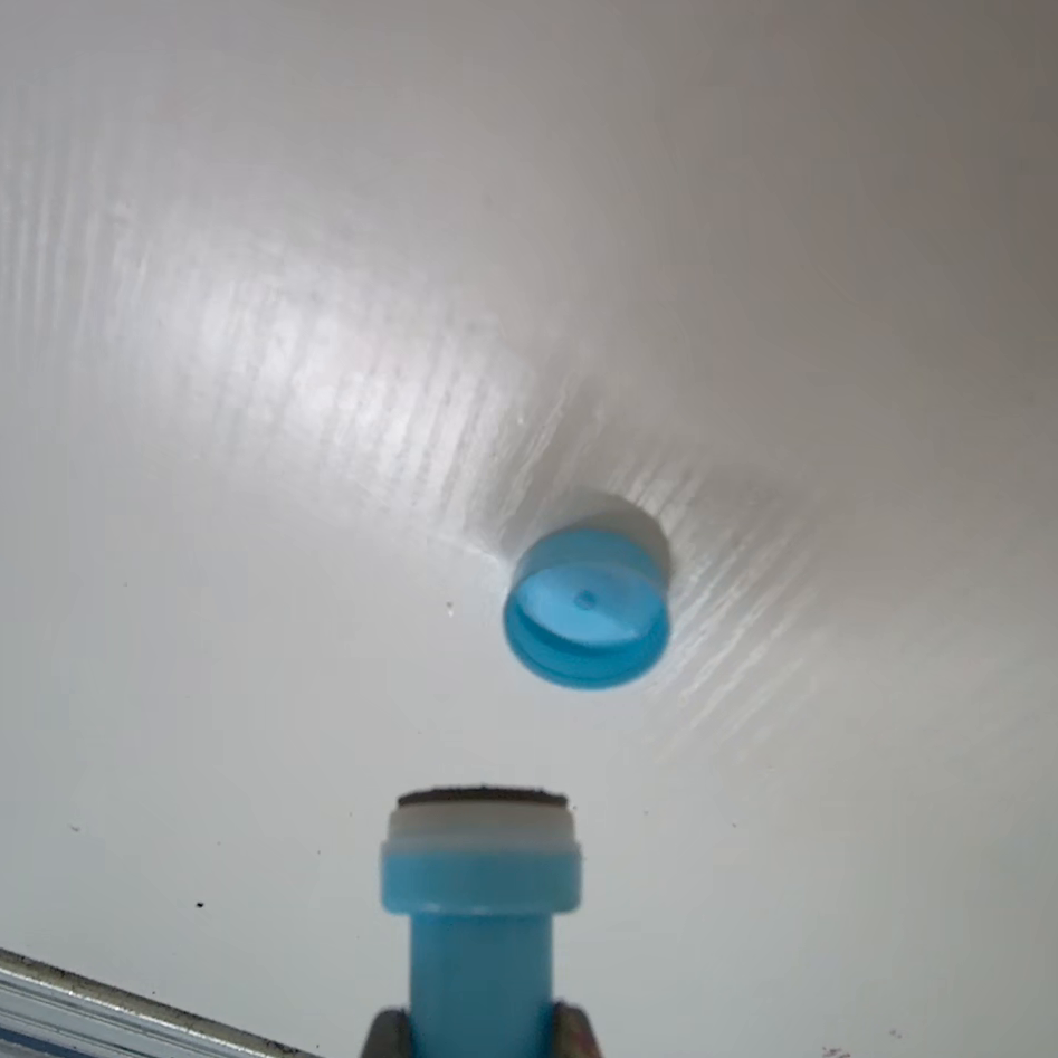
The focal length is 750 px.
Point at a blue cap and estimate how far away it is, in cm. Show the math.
Location: (585, 600)
Endpoints: (505, 608), (667, 608)
Apparent size = 667 - 505 = 162 px
Real size ≈ 2.5 cm
Depth = focal length * real size / apparent size = 750 * 2.5 / 162 = 11.6 cm
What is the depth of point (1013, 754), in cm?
13.4
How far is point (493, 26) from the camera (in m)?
0.076
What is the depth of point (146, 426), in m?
0.110
